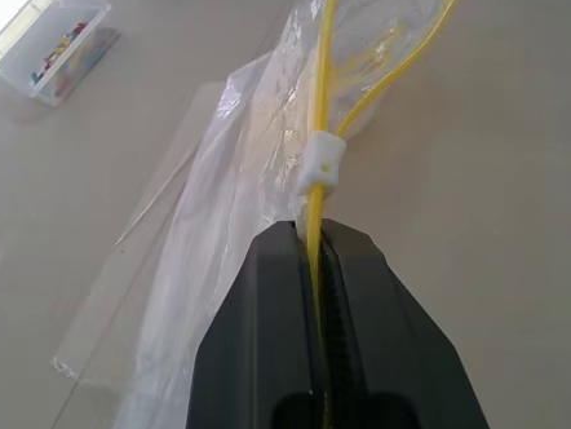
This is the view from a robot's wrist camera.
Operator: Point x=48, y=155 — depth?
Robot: Approx. 358 mm
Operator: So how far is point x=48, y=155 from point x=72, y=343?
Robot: Approx. 176 mm
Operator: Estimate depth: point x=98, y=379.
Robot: Approx. 215 mm
